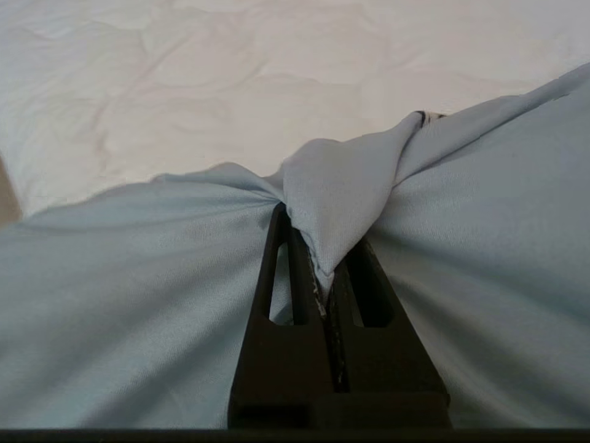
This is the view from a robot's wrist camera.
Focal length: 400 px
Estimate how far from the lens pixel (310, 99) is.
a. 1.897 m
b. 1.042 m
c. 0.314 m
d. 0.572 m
d
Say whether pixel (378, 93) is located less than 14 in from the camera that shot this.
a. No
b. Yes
a
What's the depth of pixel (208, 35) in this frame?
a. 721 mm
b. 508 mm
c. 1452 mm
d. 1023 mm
a
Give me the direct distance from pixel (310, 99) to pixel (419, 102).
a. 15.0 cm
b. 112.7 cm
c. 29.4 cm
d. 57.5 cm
a
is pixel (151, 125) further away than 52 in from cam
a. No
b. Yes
a
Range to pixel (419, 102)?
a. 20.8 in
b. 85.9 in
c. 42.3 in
a
